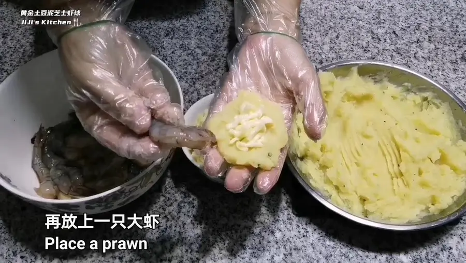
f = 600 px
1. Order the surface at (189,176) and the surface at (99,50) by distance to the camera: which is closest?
surface at (99,50)
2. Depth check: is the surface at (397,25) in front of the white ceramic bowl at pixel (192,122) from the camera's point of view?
nope
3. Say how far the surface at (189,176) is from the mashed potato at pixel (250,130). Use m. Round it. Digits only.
0.14
